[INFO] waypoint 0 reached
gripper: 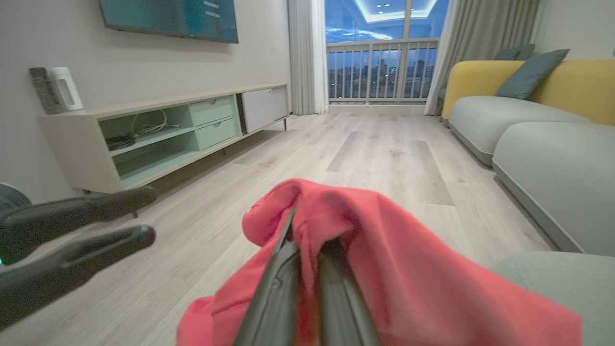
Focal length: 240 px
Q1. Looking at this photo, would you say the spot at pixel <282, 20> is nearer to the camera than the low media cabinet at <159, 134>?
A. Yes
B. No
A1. B. No

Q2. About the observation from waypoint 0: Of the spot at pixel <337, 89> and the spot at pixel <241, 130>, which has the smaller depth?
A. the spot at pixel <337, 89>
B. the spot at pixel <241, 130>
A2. B. the spot at pixel <241, 130>

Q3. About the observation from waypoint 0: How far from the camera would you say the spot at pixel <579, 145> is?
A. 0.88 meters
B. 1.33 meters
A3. A. 0.88 meters

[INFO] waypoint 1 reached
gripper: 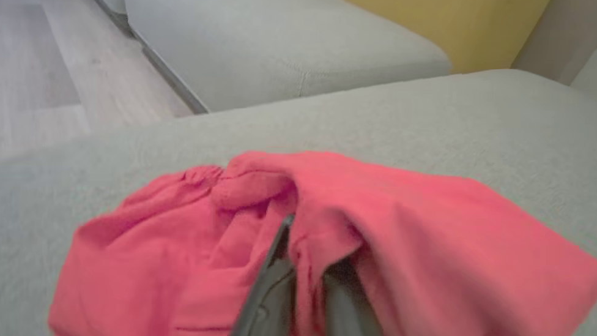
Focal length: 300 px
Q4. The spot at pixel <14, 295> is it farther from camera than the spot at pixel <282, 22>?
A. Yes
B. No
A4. B. No

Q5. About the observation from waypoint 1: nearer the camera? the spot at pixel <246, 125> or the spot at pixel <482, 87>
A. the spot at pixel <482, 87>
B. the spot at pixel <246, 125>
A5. B. the spot at pixel <246, 125>

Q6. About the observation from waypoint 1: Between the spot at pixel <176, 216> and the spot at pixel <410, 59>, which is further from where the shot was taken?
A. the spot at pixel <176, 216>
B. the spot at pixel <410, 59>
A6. B. the spot at pixel <410, 59>

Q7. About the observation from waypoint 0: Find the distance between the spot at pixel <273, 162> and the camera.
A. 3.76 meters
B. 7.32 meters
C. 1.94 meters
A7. C. 1.94 meters

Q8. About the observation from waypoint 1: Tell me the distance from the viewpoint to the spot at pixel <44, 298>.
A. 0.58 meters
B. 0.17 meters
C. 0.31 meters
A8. B. 0.17 meters

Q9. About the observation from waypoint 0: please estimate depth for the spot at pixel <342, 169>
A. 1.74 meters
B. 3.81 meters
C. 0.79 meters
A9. A. 1.74 meters

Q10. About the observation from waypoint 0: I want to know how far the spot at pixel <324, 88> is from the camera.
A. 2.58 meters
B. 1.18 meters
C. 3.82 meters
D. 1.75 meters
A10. C. 3.82 meters

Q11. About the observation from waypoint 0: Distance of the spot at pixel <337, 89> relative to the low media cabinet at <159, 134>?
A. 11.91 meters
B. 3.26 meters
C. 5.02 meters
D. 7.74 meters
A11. B. 3.26 meters

